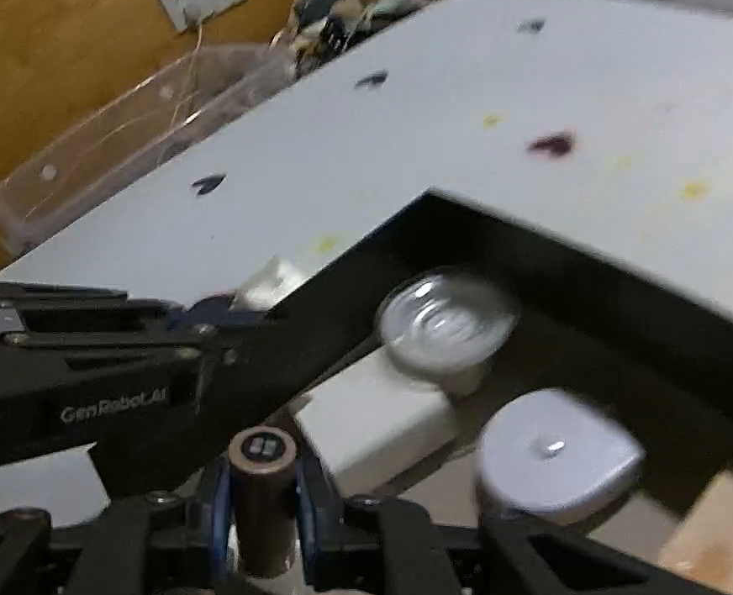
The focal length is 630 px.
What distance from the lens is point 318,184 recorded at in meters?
0.430

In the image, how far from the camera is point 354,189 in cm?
41.0

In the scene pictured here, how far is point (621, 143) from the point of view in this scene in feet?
1.192

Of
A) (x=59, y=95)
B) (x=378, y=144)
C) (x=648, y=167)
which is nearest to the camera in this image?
(x=648, y=167)

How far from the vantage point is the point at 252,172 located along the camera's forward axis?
472 millimetres

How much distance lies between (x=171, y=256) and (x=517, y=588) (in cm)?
37.9

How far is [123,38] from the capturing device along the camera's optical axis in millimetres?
998

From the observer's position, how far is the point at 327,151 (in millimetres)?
462

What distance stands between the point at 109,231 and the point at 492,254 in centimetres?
34.3

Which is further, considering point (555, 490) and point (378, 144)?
point (378, 144)

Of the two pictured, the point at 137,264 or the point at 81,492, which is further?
the point at 137,264

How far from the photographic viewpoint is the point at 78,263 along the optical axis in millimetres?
450

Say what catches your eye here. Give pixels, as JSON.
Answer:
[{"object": "black box", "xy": [634, 271]}]

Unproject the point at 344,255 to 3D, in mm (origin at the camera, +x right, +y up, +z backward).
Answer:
(-8, 16, -243)

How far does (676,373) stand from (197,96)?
799 millimetres

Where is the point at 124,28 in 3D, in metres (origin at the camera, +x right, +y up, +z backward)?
(-0.418, 0.490, -0.993)

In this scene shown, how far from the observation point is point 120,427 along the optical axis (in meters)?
0.162
